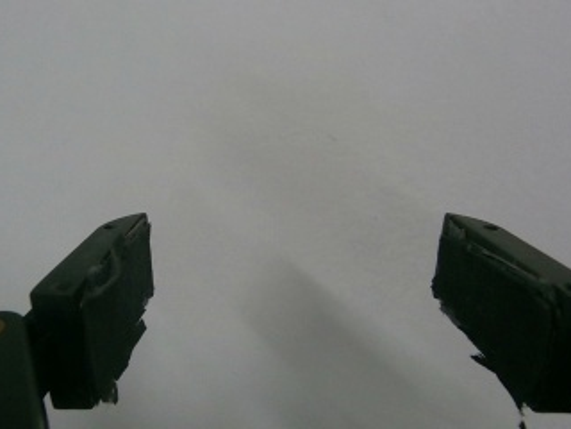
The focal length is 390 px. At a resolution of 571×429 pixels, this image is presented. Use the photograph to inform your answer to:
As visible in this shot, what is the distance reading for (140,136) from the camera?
0.171 m

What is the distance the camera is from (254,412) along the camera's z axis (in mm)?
131

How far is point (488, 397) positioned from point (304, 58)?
16.4 cm

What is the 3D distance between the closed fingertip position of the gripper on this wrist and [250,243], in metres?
0.045

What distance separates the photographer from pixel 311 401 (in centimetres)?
13.4

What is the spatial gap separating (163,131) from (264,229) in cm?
6.6

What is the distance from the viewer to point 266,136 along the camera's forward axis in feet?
0.575

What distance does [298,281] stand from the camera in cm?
15.0

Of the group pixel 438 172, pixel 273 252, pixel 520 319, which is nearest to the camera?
pixel 520 319

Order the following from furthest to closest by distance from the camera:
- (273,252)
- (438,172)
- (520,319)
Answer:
1. (438,172)
2. (273,252)
3. (520,319)

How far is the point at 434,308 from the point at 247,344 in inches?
2.82

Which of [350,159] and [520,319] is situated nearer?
[520,319]

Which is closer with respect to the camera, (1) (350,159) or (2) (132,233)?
(2) (132,233)

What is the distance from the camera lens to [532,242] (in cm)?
16.4

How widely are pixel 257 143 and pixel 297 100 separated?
31 millimetres

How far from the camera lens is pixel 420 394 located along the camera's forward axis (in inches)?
5.41

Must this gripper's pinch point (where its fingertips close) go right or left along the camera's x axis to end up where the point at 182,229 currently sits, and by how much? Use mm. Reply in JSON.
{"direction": "left", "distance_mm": 43}

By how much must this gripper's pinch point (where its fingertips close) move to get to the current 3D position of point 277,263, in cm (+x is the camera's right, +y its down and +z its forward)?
(-0.5, 1.3, 4.0)

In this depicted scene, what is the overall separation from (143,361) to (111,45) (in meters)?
0.154

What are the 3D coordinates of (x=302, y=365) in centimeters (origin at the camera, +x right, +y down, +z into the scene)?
(0.6, 5.4, 13.8)

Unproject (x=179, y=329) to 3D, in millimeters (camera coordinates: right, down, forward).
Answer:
(-39, 42, 140)

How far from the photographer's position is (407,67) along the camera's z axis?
0.197 meters

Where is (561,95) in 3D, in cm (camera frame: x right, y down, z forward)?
(13.4, -5.8, 19.7)

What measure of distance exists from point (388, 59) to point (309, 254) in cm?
11.1

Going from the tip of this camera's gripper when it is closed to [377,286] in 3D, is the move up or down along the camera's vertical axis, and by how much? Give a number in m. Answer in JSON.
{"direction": "down", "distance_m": 0.021}

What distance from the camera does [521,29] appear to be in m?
0.214

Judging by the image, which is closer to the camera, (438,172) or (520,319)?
(520,319)
